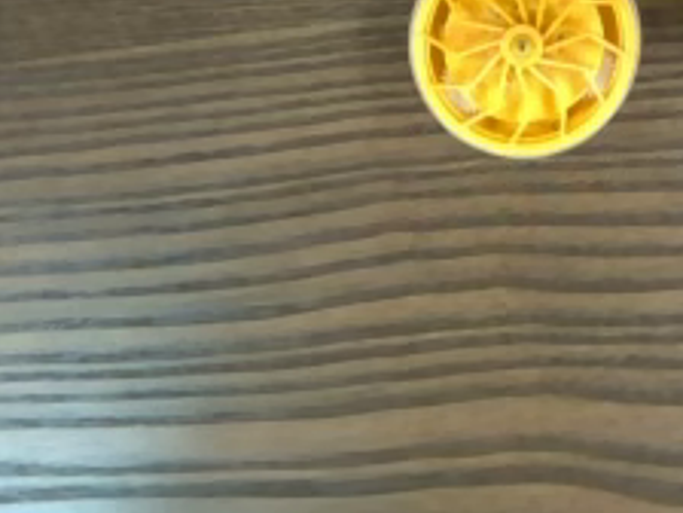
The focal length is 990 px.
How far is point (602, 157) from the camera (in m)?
0.247
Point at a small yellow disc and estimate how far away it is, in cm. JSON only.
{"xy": [525, 10], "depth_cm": 21.9}
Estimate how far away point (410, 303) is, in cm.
26.1
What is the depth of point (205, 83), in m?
0.256
